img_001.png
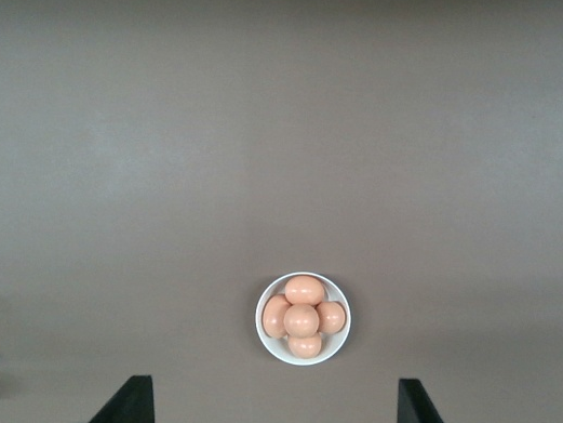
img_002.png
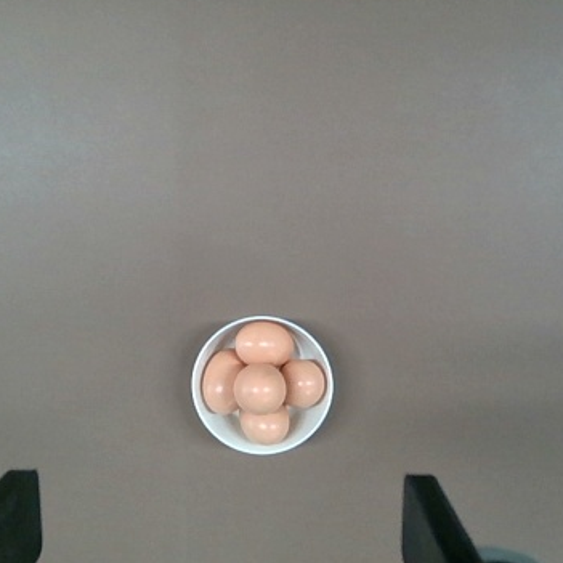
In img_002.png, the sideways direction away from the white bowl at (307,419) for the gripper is left.
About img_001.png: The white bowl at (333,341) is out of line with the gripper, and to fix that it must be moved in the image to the left.
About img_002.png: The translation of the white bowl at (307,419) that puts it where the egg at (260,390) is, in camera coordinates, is 4.0 cm left, 3.1 cm up and 3.1 cm back.
